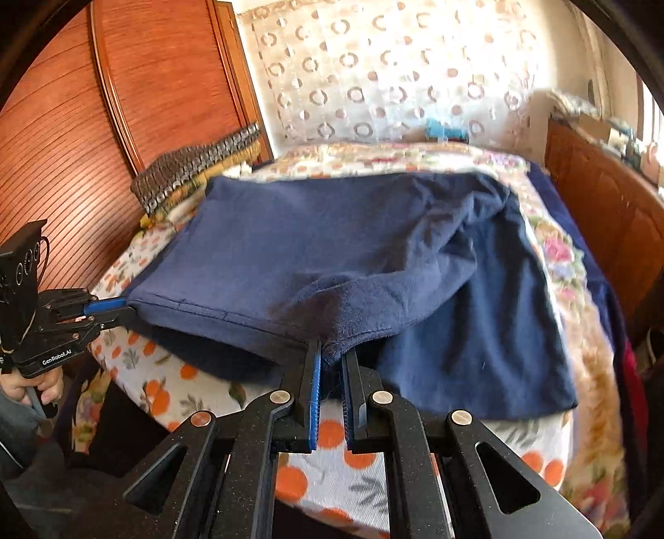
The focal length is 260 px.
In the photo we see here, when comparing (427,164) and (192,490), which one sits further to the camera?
(427,164)

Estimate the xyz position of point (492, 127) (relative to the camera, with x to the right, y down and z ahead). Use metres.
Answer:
(1.192, -1.086, 1.493)

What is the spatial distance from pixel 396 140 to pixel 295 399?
2.206 metres

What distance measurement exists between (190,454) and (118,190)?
1.054 m

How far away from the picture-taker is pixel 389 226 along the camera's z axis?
10.21 inches

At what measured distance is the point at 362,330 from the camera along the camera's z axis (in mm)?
134

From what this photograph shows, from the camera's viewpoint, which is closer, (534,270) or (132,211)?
(534,270)

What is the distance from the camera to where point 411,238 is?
0.740 feet

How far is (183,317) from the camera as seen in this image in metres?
0.178

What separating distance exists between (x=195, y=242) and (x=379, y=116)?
79.17 inches

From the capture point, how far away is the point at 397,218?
10.42 inches

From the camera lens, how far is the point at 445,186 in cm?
28.1

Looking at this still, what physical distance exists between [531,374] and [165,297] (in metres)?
0.302

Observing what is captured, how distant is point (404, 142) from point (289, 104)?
3.405 ft

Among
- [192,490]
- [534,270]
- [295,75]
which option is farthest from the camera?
[295,75]

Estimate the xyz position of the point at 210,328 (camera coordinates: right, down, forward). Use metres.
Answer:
(-0.085, 0.041, 0.169)

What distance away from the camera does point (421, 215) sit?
25.6 centimetres

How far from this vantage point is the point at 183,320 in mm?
177

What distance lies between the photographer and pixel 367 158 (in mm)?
1224

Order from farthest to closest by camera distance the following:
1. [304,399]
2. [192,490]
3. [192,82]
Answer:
[192,82] > [304,399] > [192,490]

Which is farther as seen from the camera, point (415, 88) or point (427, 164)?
point (415, 88)

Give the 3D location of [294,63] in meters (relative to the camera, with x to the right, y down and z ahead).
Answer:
(-0.302, -1.725, 1.680)

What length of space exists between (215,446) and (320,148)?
5.087ft
